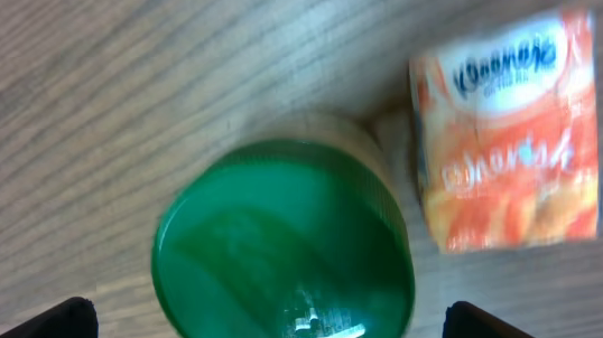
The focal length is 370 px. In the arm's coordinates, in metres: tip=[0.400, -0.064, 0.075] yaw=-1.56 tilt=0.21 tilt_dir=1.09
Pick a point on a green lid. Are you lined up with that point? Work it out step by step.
Green lid: pixel (281, 266)
Where the gripper would land: (271, 318)
Error right in the picture ≈ 0.003 m
Error up in the picture ≈ 0.017 m
Picture right, in the arm's axes = (cos(yaw), sin(yaw)) = (cos(-1.56), sin(-1.56)) = (0.011, -1.000)
Picture up, in the arm's axes = (-sin(yaw), cos(yaw)) = (1.000, 0.011)
Move = error right × picture right + error up × picture up = 0.003 × (0.011, -1.000) + 0.017 × (1.000, 0.011) = (0.017, -0.003) m
New position = tip + move = (0.400, -0.064) + (0.017, -0.003) = (0.417, -0.067) m
Length of the move = √(0.017² + (-0.003)²) = 0.017 m
Lined up (within 0.02 m)? 0.017 < 0.02, so yes
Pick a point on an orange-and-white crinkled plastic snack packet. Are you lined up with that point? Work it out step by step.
Orange-and-white crinkled plastic snack packet: pixel (503, 84)
Where the gripper would land: (271, 318)
Error right in the picture ≈ 0.065 m
Error up in the picture ≈ 0.057 m
Picture right, in the arm's axes = (cos(yaw), sin(yaw)) = (cos(-1.56), sin(-1.56)) = (0.011, -1.000)
Picture up, in the arm's axes = (-sin(yaw), cos(yaw)) = (1.000, 0.011)
Move = error right × picture right + error up × picture up = 0.065 × (0.011, -1.000) + 0.057 × (1.000, 0.011) = (0.058, -0.064) m
New position = tip + move = (0.400, -0.064) + (0.058, -0.064) = (0.458, -0.128) m
Length of the move = √(0.058² + (-0.064)²) = 0.086 m
Lined up (within 0.02 m)? 0.086 ≥ 0.02, so no
